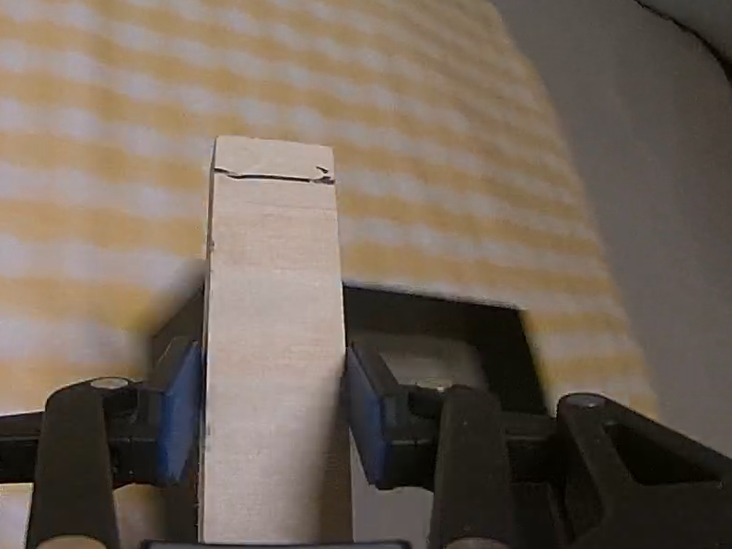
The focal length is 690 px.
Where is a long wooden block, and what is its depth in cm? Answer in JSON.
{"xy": [273, 472], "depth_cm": 12.5}
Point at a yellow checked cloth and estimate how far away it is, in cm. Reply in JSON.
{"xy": [63, 5], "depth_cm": 38.2}
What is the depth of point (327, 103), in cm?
47.0
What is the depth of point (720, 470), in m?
0.069
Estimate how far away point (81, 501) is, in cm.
7.1
